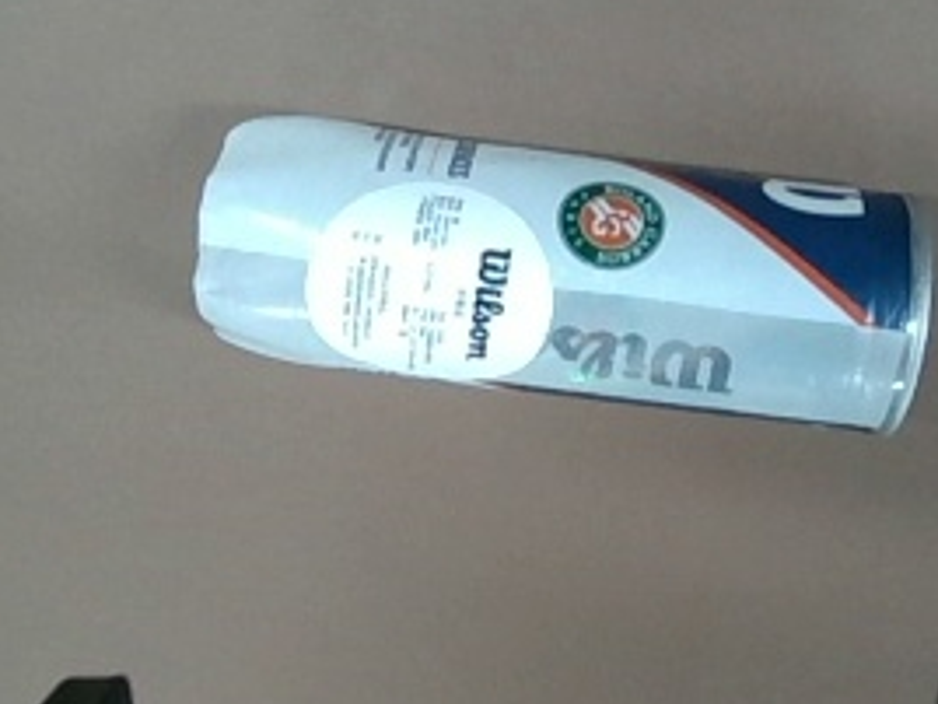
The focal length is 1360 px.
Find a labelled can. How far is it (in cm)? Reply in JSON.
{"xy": [386, 250], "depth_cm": 38.4}
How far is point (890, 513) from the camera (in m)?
0.477
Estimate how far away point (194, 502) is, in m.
0.473
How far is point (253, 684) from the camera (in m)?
0.488
